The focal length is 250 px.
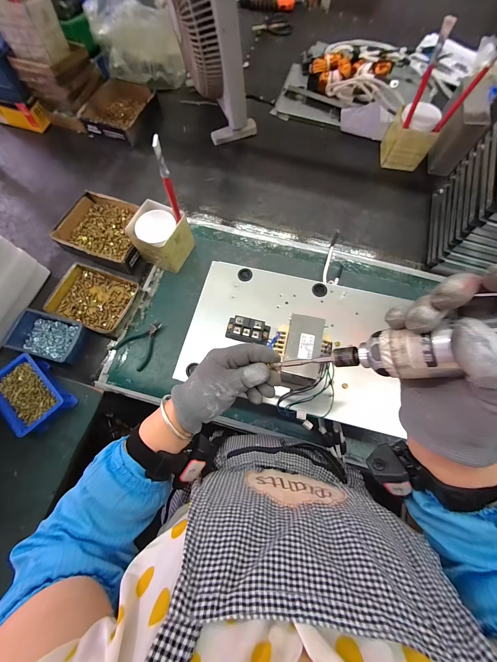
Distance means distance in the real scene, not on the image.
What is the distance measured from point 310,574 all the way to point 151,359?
1.593 ft

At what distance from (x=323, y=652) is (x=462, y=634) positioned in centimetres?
9.9

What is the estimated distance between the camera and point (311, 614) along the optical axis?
0.168 metres

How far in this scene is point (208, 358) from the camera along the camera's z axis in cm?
30.2

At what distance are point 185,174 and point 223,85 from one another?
242 millimetres

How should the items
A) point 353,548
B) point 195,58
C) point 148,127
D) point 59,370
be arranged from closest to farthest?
1. point 353,548
2. point 59,370
3. point 195,58
4. point 148,127

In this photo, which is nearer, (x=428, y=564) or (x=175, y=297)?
(x=428, y=564)

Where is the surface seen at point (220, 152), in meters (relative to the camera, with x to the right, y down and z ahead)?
(-0.088, -0.573, 0.791)

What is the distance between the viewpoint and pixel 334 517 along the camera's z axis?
0.237 meters

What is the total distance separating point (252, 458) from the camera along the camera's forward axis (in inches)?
15.53

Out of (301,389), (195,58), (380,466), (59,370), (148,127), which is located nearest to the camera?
(380,466)

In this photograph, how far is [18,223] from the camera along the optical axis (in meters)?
0.692

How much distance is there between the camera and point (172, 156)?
783mm

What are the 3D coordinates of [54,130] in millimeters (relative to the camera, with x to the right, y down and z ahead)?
(-645, -667, 818)

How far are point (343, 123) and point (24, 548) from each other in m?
1.161

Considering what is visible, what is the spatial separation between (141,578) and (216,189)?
2.754 ft

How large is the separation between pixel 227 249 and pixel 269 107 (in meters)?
0.592

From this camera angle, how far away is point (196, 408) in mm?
285

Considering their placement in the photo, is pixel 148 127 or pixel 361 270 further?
pixel 148 127

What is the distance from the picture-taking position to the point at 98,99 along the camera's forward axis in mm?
807

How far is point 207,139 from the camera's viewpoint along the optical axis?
805 millimetres

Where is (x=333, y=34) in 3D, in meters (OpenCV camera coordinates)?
(0.325, -1.139, 0.946)
